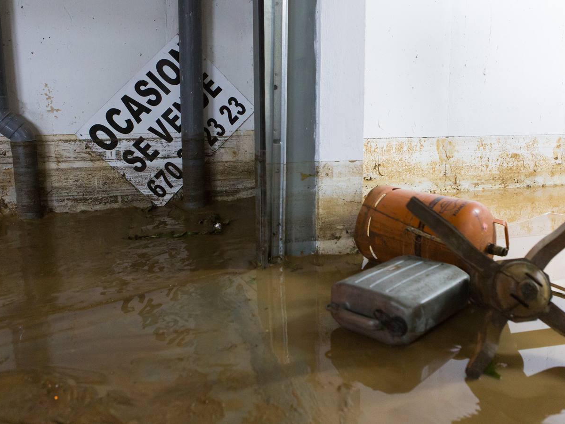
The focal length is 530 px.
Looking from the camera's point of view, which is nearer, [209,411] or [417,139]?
[209,411]

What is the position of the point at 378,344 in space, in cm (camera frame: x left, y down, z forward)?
(-49, 67, 266)

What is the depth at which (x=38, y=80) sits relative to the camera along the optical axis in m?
5.36

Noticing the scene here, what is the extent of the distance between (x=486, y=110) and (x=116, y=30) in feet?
14.0

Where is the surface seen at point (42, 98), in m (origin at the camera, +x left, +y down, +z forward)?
(2.38, -1.13, 5.40)

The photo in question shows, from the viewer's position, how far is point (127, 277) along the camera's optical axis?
12.3 ft

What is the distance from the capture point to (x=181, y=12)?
548 cm

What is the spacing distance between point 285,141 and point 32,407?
237 cm

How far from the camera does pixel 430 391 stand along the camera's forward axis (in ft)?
7.31

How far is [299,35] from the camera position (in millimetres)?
3808

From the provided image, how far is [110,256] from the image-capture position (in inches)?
167

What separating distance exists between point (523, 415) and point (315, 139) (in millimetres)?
2454

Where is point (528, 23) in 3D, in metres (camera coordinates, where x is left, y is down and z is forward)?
(-2.95, -2.26, 6.17)

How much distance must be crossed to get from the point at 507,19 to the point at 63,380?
19.7ft

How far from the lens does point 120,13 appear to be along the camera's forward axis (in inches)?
216

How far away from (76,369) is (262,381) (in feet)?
2.84

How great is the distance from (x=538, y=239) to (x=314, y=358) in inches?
113

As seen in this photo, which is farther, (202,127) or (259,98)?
(202,127)

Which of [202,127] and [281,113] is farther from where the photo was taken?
[202,127]

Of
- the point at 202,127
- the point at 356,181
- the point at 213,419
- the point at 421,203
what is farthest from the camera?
the point at 202,127

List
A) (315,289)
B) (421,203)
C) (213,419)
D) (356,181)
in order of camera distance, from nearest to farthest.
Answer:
1. (213,419)
2. (421,203)
3. (315,289)
4. (356,181)

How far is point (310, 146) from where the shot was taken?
3959 millimetres

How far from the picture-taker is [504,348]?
8.39 feet
